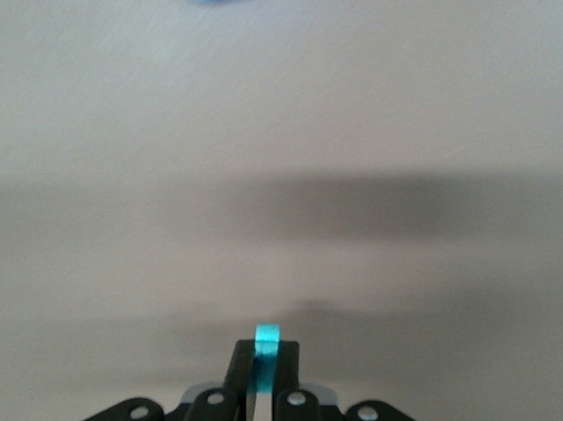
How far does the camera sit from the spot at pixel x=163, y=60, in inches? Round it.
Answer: 7 in
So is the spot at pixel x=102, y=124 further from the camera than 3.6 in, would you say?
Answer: Yes
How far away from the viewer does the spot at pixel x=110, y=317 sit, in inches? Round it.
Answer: 8 in
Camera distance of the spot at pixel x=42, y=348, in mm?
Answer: 213 mm
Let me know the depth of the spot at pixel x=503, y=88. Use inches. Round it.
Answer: 7 in
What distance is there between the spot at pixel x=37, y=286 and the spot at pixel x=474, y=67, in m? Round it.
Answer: 0.22 m
